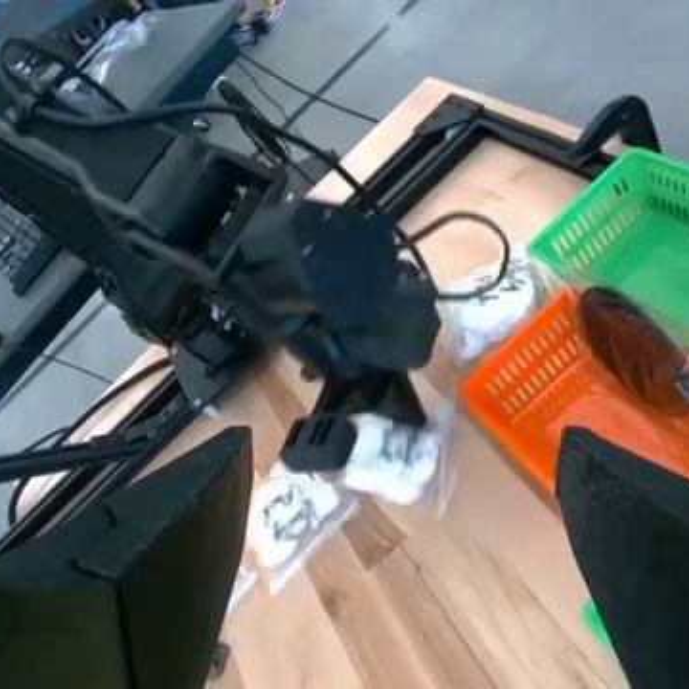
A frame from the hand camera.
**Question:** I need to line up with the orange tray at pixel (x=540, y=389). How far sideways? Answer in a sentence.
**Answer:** The lateral move that lines the hand up with the orange tray at pixel (x=540, y=389) is 13.1 centimetres right.

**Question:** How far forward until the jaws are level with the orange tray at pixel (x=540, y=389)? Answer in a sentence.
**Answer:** The forward offset of the orange tray at pixel (x=540, y=389) from the gripper's fingertips along the tool axis is 31.7 centimetres.

